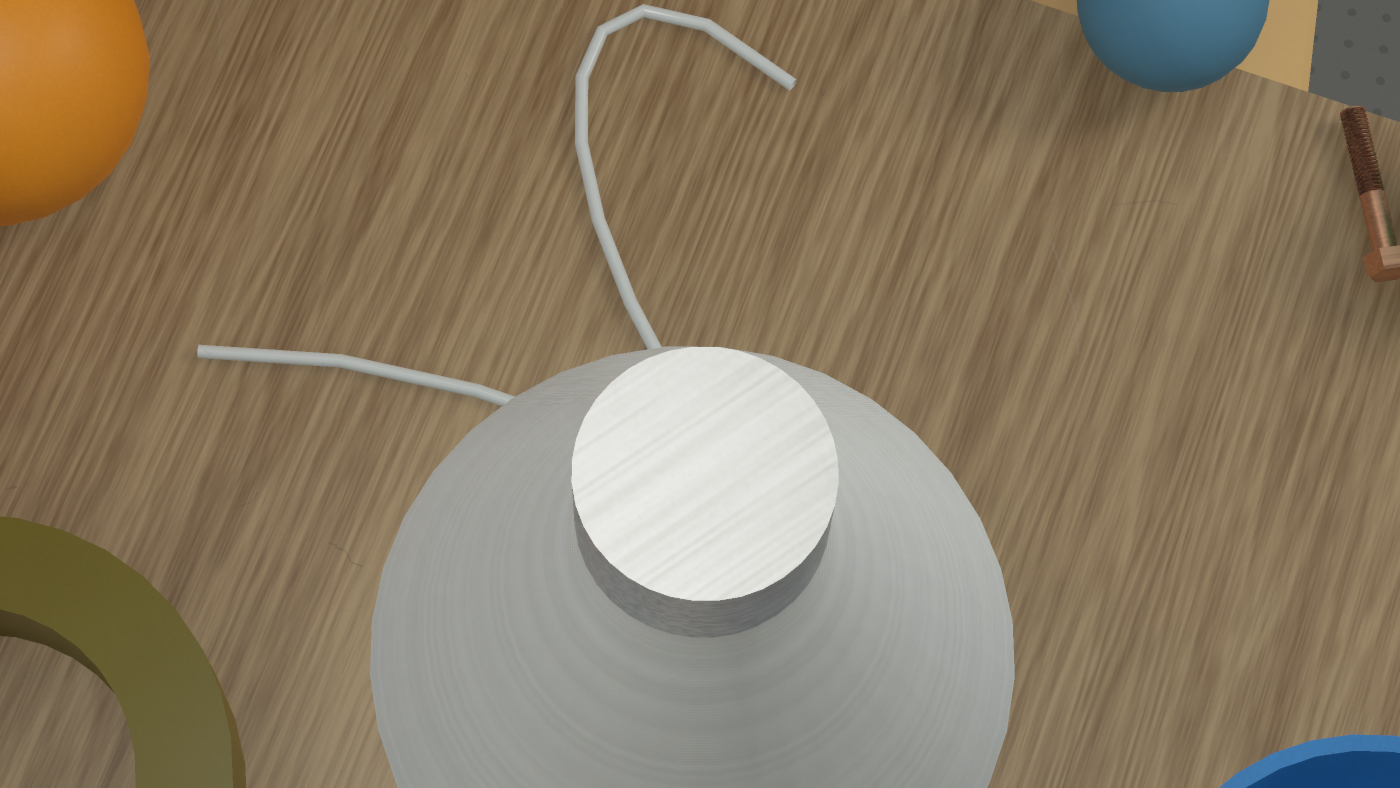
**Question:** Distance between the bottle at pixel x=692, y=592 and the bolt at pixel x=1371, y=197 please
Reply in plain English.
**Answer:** The bottle at pixel x=692, y=592 and the bolt at pixel x=1371, y=197 are 38.5 centimeters apart.

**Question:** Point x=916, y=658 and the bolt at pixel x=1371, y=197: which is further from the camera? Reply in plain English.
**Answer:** Seen from the camera, of point x=916, y=658 and the bolt at pixel x=1371, y=197 the further one is the bolt at pixel x=1371, y=197.

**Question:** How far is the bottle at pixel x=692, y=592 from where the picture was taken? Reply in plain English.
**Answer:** The scene depth at the bottle at pixel x=692, y=592 is 33.7 centimeters.

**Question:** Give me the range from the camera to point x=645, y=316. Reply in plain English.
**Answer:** Measured from the camera, point x=645, y=316 is 67.8 centimeters away.

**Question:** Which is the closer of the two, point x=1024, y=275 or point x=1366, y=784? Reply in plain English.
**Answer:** Looking at point x=1024, y=275 and point x=1366, y=784, the camera sits closer to point x=1366, y=784.

